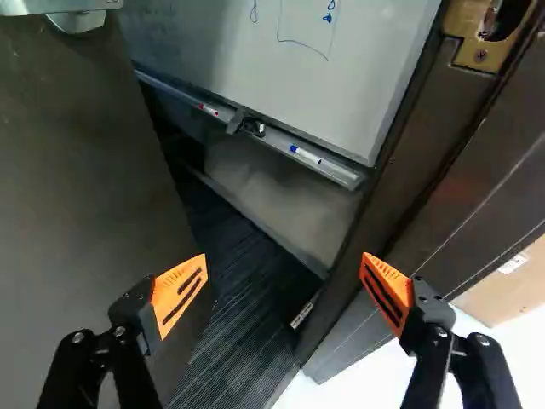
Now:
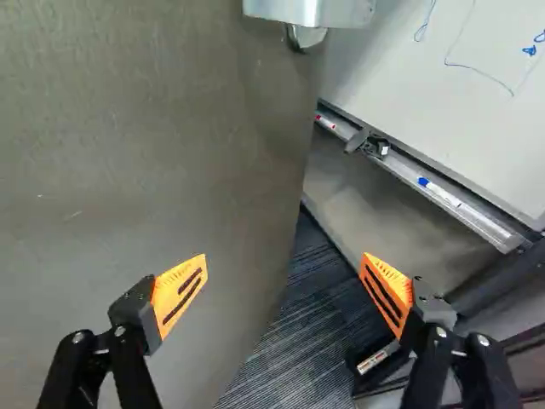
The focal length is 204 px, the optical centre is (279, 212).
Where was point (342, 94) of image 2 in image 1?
[215, 79]
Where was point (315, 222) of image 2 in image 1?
[237, 212]
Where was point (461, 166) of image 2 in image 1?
[315, 129]
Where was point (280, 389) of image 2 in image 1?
[228, 374]
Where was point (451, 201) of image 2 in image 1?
[314, 160]
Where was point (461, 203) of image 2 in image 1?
[320, 159]
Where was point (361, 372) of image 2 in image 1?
[294, 327]
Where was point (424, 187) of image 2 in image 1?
[294, 153]
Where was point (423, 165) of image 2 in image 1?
[292, 135]
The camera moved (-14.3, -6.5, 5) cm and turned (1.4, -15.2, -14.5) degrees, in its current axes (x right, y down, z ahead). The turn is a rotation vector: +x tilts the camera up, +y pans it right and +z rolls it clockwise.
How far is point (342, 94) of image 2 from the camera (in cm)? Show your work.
Same point in image 1: (215, 79)
Lens distortion: small
With the camera's turn undone = (215, 79) rotated by (-1.4, 15.2, 14.5) degrees = (304, 85)
Disparity in x = 304 - 342 = -38 px
Pixels from centre = 304 - 279 = 25 px
Depth = (focal length · move right - pixels from centre · move ahead) / disparity = (204 · (-14.3) - 25 · 5) / (-38) = (-2917.2 - 125) / (-38) = -3042.2 / (-38) = 80.1 cm
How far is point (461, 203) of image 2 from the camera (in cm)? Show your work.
Same point in image 1: (320, 159)
Lens distortion: small
With the camera's turn undone = (320, 159) rotated by (-1.4, 15.2, 14.5) degrees = (393, 179)
Disparity in x = 393 - 461 = -68 px
Pixels from centre = 393 - 279 = 114 px
Depth = (focal length · move right - pixels from centre · move ahead) / disparity = (204 · (-14.3) - 114 · 5) / (-68) = (-2917.2 - 570) / (-68) = -3487.2 / (-68) = 51.3 cm
